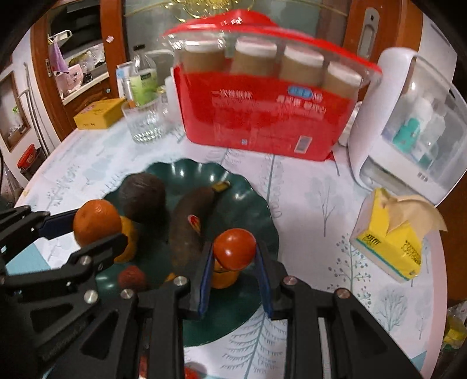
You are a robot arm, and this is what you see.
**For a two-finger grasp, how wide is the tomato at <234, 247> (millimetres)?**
Looks like 27 millimetres.

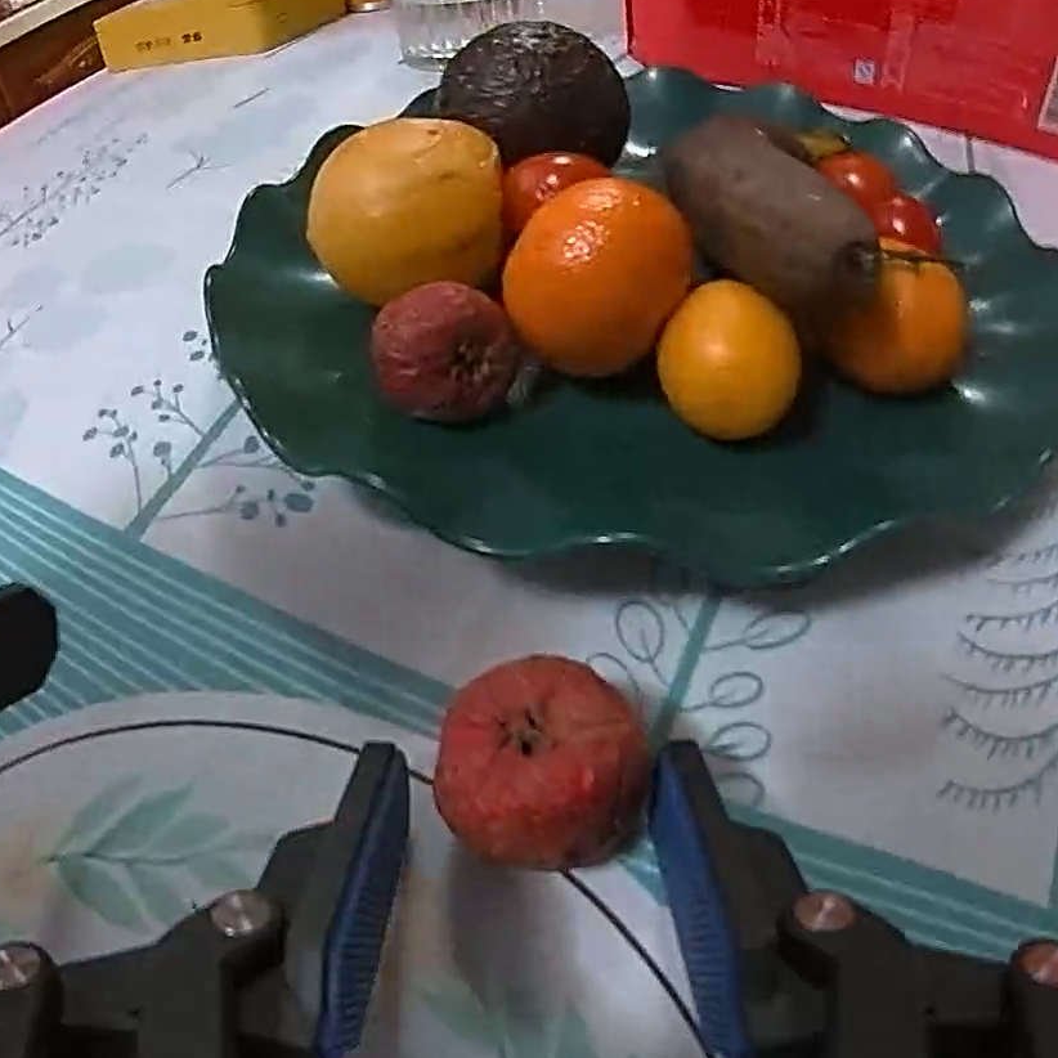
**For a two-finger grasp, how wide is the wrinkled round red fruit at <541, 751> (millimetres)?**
Looks like 31 millimetres.

